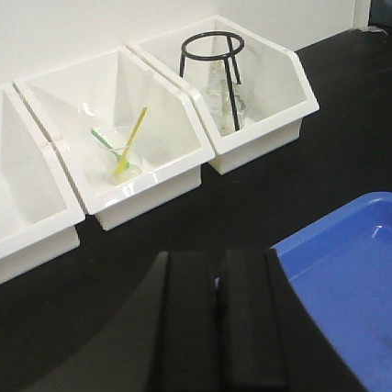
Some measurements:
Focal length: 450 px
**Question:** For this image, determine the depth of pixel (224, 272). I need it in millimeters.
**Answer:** Looking through the camera, pixel (224, 272) is about 111 mm away.

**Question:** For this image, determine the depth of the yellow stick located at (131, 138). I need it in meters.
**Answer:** Relative to the camera, the yellow stick located at (131, 138) sits at a depth of 0.530 m.

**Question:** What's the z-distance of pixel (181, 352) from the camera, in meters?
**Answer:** From the viewpoint of this photo, pixel (181, 352) is 0.087 m away.

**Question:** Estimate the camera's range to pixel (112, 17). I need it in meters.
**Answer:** The depth of pixel (112, 17) is 0.611 m.

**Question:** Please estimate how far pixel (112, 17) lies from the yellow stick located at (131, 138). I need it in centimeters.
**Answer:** A string stretched from pixel (112, 17) to the yellow stick located at (131, 138) would measure 19.9 cm.

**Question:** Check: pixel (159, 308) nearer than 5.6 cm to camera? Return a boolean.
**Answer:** false

